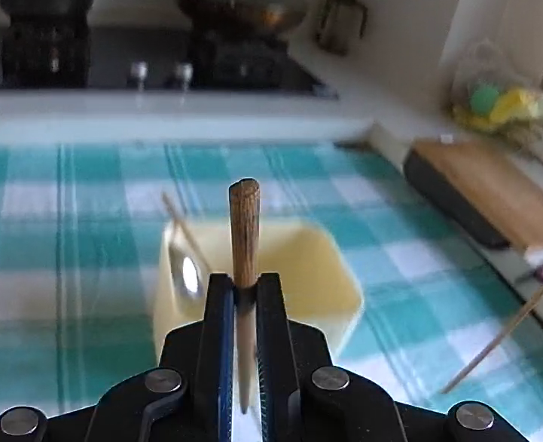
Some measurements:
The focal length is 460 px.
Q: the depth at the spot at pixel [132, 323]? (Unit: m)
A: around 0.467 m
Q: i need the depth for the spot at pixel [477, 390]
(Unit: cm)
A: around 48.9 cm
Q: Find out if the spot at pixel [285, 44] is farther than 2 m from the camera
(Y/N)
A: N
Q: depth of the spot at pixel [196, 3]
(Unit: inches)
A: around 34.2 in
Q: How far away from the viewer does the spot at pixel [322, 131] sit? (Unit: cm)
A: around 87.9 cm
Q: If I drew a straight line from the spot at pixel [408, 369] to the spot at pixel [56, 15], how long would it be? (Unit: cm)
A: around 84.6 cm
